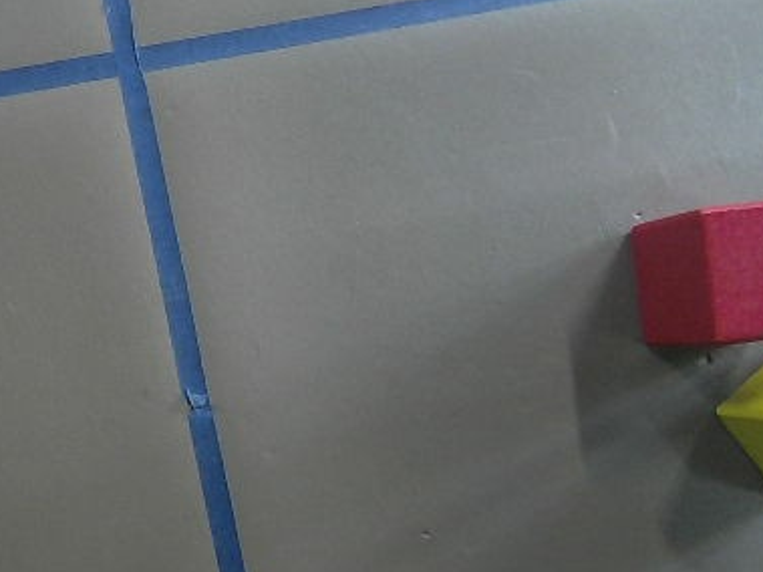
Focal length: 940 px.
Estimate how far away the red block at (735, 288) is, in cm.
32.9
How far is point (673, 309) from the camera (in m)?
0.353
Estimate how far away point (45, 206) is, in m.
0.355
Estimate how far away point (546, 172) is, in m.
0.375
